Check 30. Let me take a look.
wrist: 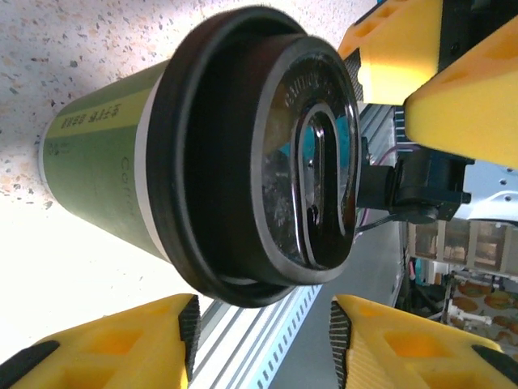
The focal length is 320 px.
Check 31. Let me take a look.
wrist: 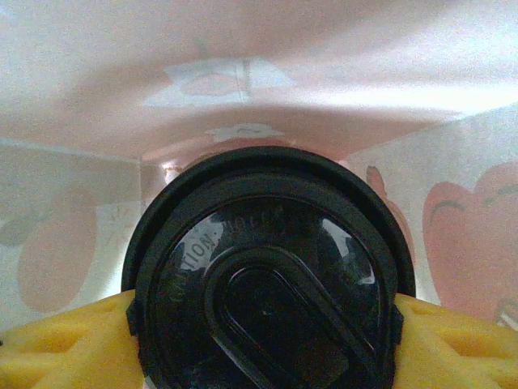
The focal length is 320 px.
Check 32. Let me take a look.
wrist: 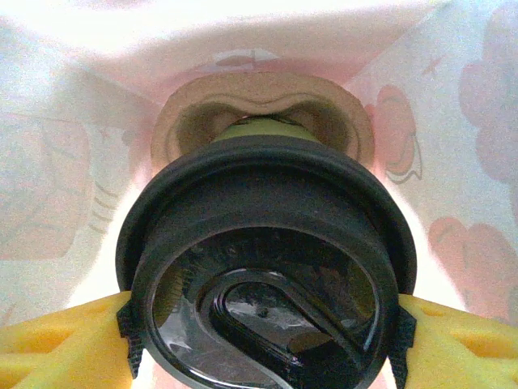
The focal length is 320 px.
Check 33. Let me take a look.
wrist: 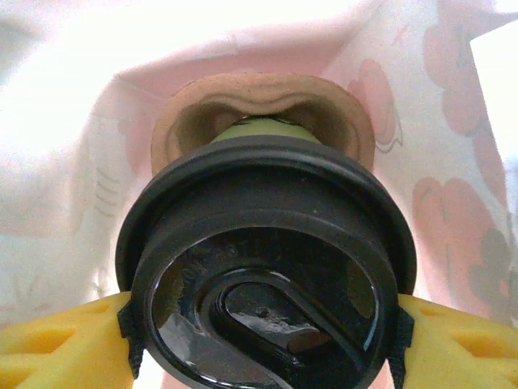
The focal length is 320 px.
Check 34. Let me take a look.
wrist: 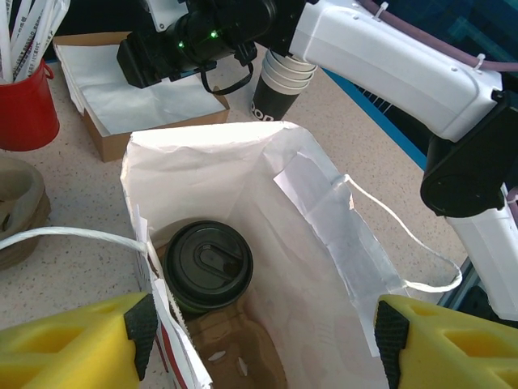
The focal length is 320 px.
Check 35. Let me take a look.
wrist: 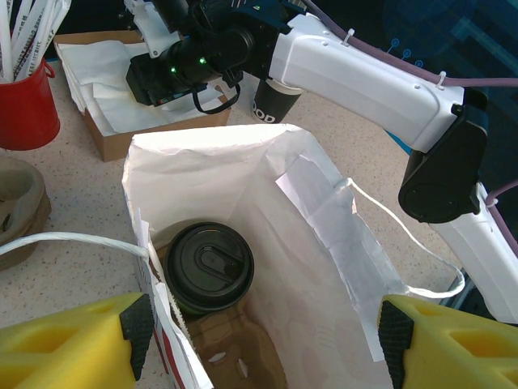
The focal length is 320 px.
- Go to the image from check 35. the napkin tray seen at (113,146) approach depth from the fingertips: 0.35 m
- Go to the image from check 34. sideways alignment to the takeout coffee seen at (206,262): left 0.05 m
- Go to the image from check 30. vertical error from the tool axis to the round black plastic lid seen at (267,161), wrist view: up 0.05 m
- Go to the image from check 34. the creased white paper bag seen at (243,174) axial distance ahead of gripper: 0.20 m
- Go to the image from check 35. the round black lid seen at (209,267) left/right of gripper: left
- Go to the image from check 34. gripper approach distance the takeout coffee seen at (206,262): 0.17 m
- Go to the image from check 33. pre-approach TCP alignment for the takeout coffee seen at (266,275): right 0.00 m, up 0.02 m
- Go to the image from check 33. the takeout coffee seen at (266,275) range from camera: 0.07 m
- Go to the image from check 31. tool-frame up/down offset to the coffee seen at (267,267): up 0.02 m
